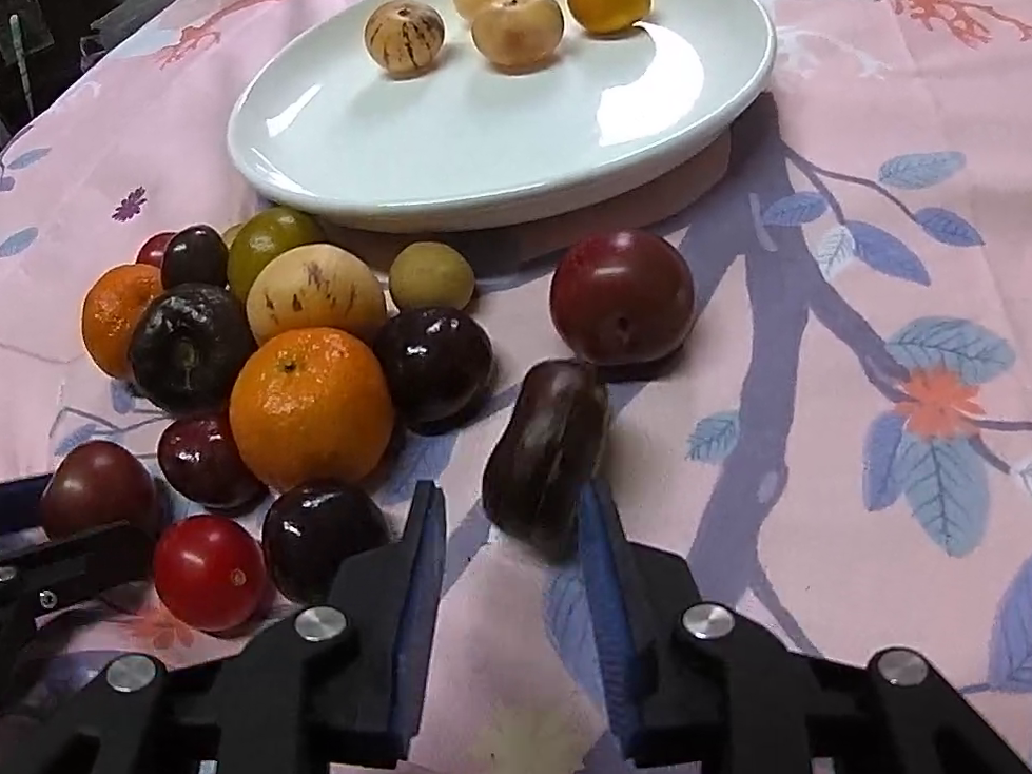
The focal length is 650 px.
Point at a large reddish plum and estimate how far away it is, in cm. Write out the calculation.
Location: (621, 297)
Edges: (549, 311), (694, 291)
Size in pixels = √((694 - 549)² + (311 - 291)²) = 146 px
True size ≈ 4.0 cm
Distance = focal length · true size / size in pixels = 650 · 4.0 / 146 = 17.8 cm
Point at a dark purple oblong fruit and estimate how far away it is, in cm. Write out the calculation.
Location: (547, 456)
Edges: (519, 541), (575, 360)
Size in pixels = √((575 - 519)² + (541 - 360)²) = 189 px
True size ≈ 4.4 cm
Distance = focal length · true size / size in pixels = 650 · 4.4 / 189 = 15.1 cm
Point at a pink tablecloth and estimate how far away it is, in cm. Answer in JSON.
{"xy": [1000, 197], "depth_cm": 19.4}
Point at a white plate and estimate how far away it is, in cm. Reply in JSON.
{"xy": [421, 166], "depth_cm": 26.4}
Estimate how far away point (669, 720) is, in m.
0.063
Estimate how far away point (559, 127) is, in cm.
26.4
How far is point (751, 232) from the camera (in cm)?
21.3
